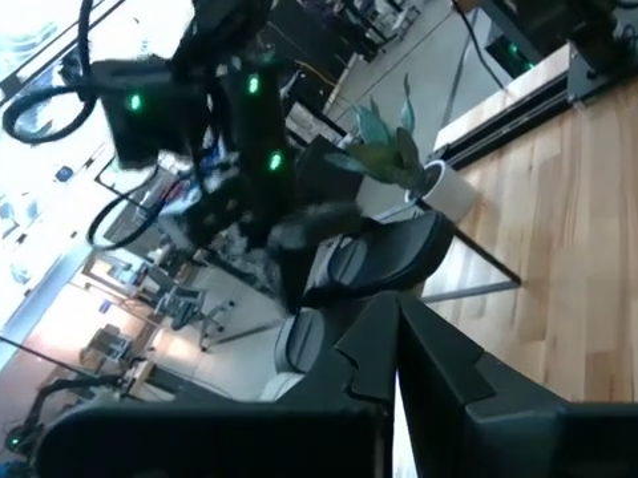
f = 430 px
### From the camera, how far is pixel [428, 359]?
About 0.071 m

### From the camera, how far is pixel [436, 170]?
About 0.716 m

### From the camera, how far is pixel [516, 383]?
About 0.060 m

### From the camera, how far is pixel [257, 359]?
About 3.372 m

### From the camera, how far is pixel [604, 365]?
About 0.369 m

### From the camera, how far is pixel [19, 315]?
About 3.970 m

